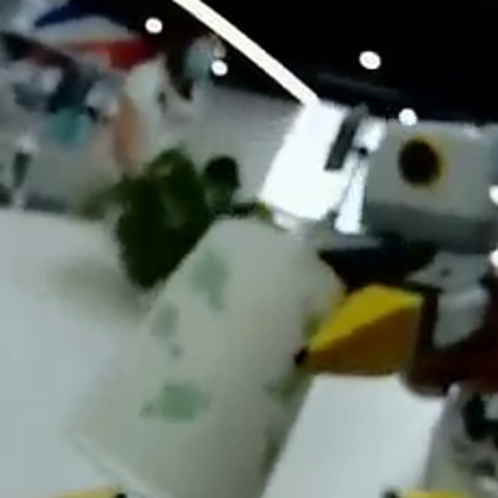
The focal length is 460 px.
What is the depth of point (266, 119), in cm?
648.9
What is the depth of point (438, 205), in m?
0.211
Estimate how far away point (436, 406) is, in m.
1.066
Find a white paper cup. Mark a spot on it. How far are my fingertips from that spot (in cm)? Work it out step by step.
Where the fingertips would meet: pixel (236, 477), depth ≈ 12.4 cm
White paper cup: pixel (199, 376), depth ≈ 11.6 cm
Ahead = object depth - fingertip depth = 11.6 - 12.4 = -0.8 cm
Right of the fingertips ≈ -0.9 cm
Down from the fingertips ≈ -3.1 cm
Distance = √(ahead² + right² + down²) = √((-0.8)² + (-0.9)² + (-3.1)²) = 3.3 cm
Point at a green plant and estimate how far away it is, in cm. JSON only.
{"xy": [171, 214], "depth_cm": 75.3}
